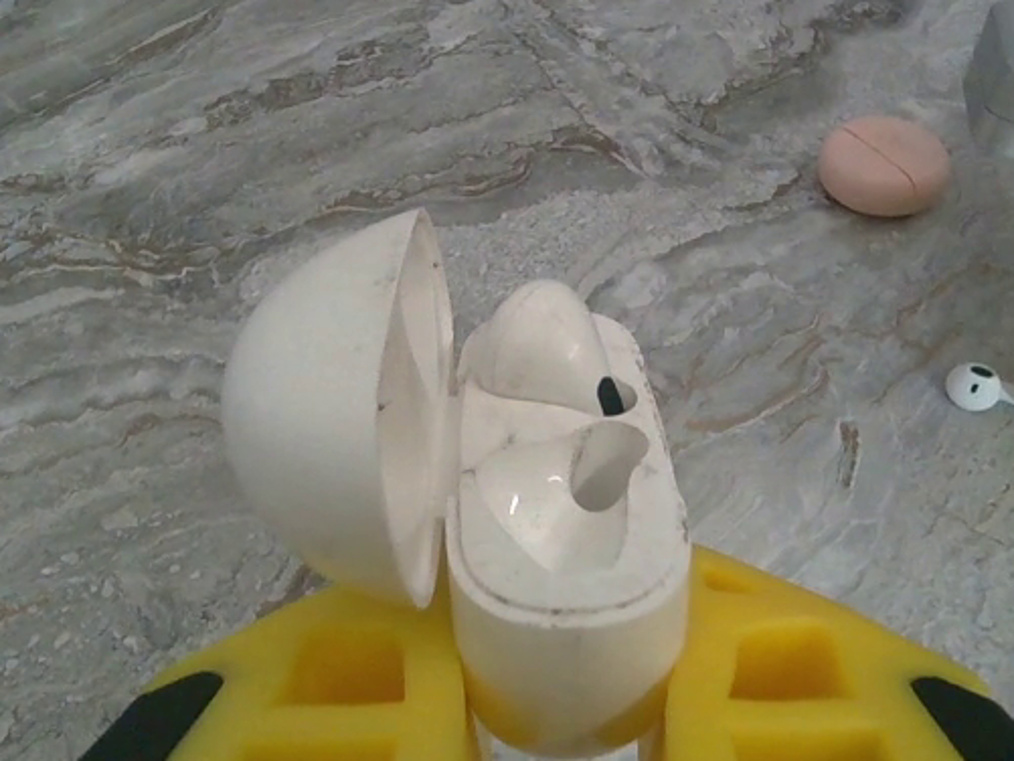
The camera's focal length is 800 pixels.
For the open charging case at (563, 561) and the pink disc at (885, 168), whose distance to the camera is larger?
=> pink disc
For my lab report, what is the width of the pink disc at (885, 168)? Answer in m. Just the number.
=> 0.049
